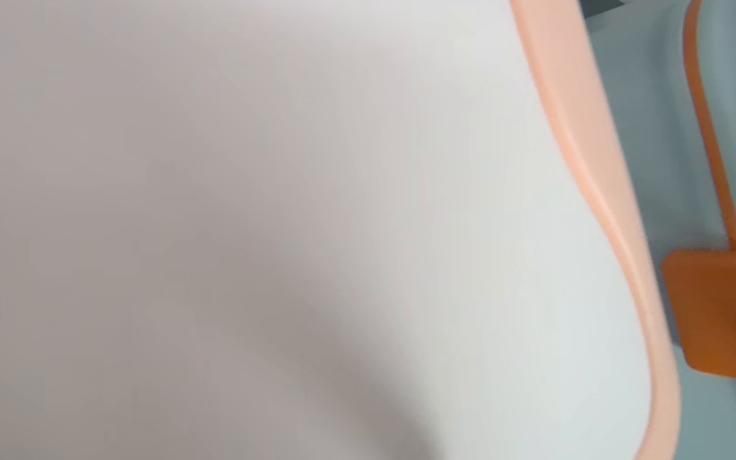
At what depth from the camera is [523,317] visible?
121mm

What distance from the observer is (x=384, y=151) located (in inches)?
3.71

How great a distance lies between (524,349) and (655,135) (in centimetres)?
18.6

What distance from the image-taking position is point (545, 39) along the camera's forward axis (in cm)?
12.6

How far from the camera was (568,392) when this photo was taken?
13.0 cm

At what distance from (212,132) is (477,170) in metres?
0.053

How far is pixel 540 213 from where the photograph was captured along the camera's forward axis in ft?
0.415

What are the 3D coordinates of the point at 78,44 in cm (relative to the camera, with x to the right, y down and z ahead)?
(-3.1, -1.9, 6.0)

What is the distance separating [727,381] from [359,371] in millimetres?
266

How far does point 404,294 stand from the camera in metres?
0.097

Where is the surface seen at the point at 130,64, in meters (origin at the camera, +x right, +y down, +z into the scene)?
(-0.027, -0.018, 0.065)

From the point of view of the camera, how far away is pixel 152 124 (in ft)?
0.219

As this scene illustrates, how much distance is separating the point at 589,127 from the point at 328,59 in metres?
0.067

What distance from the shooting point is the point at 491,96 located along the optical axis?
0.379 ft

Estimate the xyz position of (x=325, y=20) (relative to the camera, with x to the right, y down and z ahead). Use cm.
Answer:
(-0.6, -2.7, 8.6)

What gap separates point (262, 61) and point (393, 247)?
0.033m

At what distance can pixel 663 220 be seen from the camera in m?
0.293
